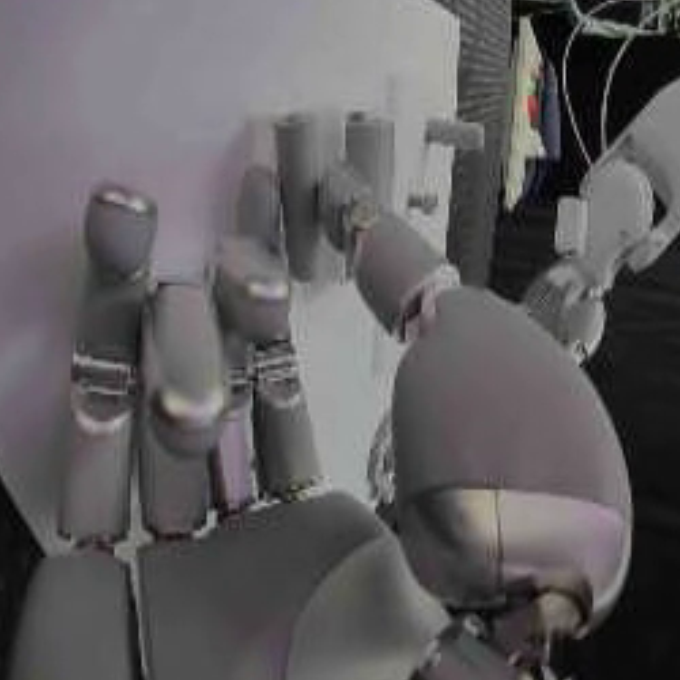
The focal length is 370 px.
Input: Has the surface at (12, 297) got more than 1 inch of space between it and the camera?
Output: Yes.
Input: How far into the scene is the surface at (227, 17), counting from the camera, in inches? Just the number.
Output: 3.9
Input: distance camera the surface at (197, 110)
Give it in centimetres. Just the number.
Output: 10.2
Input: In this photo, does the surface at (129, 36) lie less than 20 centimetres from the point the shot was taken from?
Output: Yes.
